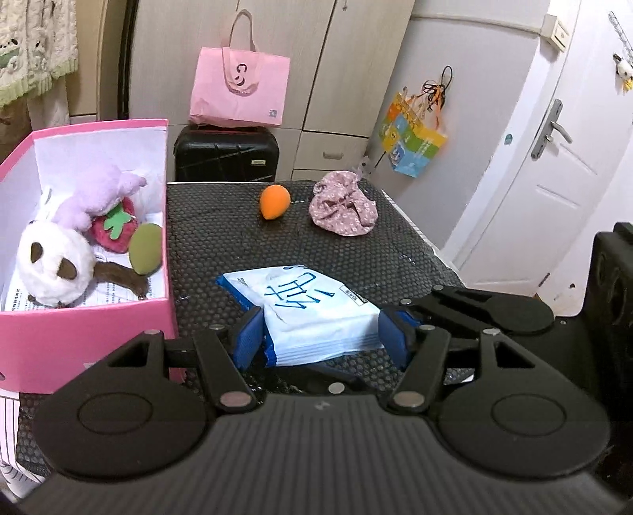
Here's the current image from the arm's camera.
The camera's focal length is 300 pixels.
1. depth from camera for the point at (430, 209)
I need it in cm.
100.4 cm
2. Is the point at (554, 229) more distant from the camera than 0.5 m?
Yes
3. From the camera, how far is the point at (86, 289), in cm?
21.9 cm
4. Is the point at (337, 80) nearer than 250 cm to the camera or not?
Yes
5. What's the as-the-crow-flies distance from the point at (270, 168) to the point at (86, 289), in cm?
82.4 cm
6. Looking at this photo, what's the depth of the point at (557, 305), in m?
1.292 m
